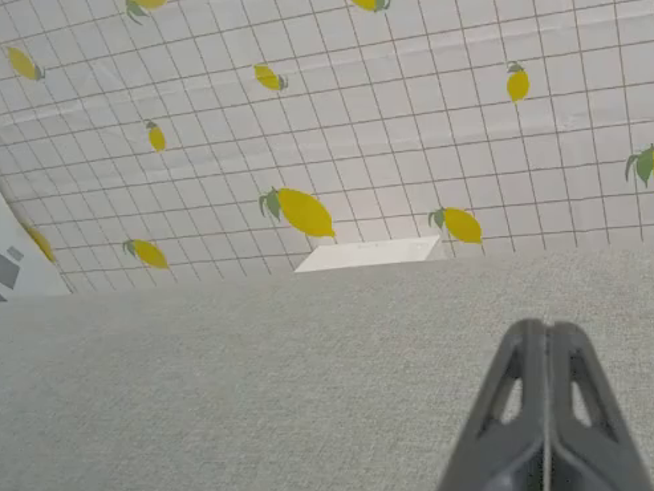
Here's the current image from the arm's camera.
Tell me the distance between the spot at pixel (592, 29) and the spot at pixel (128, 266).
A: 1.798 m
B: 0.944 m
B
Say which is more distant from the camera: the spot at pixel (128, 266) or the spot at pixel (220, 446).
A: the spot at pixel (220, 446)
B: the spot at pixel (128, 266)
B
What is the Euclidean distance between the spot at pixel (327, 437) and the spot at pixel (159, 197)?
A: 0.661 m
B: 1.452 m
C: 0.446 m
D: 0.980 m
D
I'd like the distance from the camera to the spot at pixel (592, 29).
A: 1.125 m
B: 0.766 m
C: 0.355 m
D: 0.521 m
B
How far are the spot at pixel (198, 336) and the spot at pixel (220, 446) from each other?
A: 0.212 m
B: 0.132 m
C: 0.082 m
B
What's the camera's distance to the spot at pixel (327, 437)?
A: 0.300 m
B: 0.128 m
C: 0.196 m
A
Check whether the spot at pixel (606, 84) lies at a greater depth than the spot at pixel (159, 197).
A: No
B: Yes
A
Range to the spot at pixel (198, 336)?
A: 0.447 m
B: 0.216 m
C: 0.924 m
A
